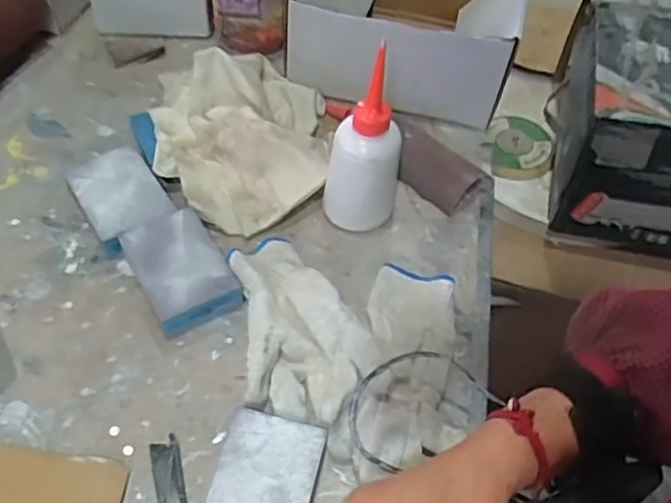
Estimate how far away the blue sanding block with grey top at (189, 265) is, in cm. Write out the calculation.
Endpoints: (153, 217), (207, 321)
Actual span ≈ 9.8 cm
Span in the image = √((207 - 153)² + (321 - 217)²) = 117 px
Focal length ≈ 660 px
Distance = focal length · actual span / span in the image = 660 · 9.8 / 117 = 55.3 cm
